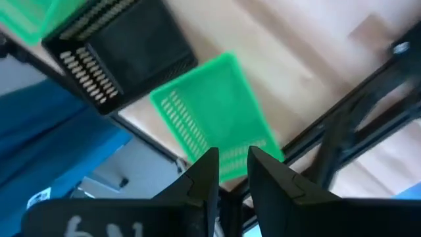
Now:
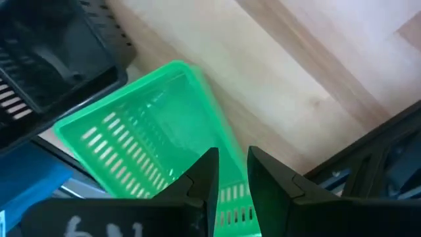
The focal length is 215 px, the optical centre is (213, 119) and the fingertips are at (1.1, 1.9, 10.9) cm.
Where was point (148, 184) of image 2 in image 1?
[198, 143]
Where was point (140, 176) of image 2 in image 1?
[193, 138]
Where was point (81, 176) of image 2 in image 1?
[136, 142]
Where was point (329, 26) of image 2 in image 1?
[310, 32]
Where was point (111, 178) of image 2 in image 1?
[179, 134]
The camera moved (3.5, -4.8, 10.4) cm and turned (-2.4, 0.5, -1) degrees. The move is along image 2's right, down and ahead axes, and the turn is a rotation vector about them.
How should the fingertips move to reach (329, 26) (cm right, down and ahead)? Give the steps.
Same point in image 1: (310, 32)
Lens distortion: small
Without the rotation = (310, 32) rotated by (2.4, -0.5, 1) degrees = (311, 23)
Parallax in x = 311 - 329 = -18 px
Pixels from centre = 311 - 213 = 98 px
Depth = (focal length * move right - pixels from centre * move ahead) / parallax = (215 * 3.5 - 98 * 10.4) / (-18) = (752.5 - 1019.2) / (-18) = -266.7 / (-18) = 14.8 cm
Right of the camera = (x - centre x) * depth / focal length = (329 - 213) * 14.8 / 215 = 8.0 cm
Down from the camera = (y - centre y) * depth / focal length = (26 - 119) * 14.8 / 215 = -6.4 cm
Offset = (right, down, depth) - fingertips = (8.0, -6.4, 14.8) - (1.1, 1.9, 10.9) = (6.9, -8.3, 3.9) cm
Between the fingers? no
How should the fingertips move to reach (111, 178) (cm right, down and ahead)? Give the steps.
Same point in image 1: (179, 134)
Lens distortion: small
Without the rotation = (179, 134) rotated by (2.4, -0.5, 1) degrees = (177, 124)
Parallax in x = 177 - 111 = 66 px
Pixels from centre = 177 - 213 = -36 px
Depth = (focal length * move right - pixels from centre * move ahead) / parallax = (215 * 3.5 - (-36) * 10.4) / 66 = (752.5 - (-374.4)) / 66 = 1126.9 / 66 = 17.1 cm
Right of the camera = (x - centre x) * depth / focal length = (111 - 213) * 17.1 / 215 = -8.1 cm
Down from the camera = (y - centre y) * depth / focal length = (178 - 119) * 17.1 / 215 = 4.7 cm
Offset = (right, down, depth) - fingertips = (-8.1, 4.7, 17.1) - (1.1, 1.9, 10.9) = (-9.2, 2.8, 6.2) cm
Between the fingers? no
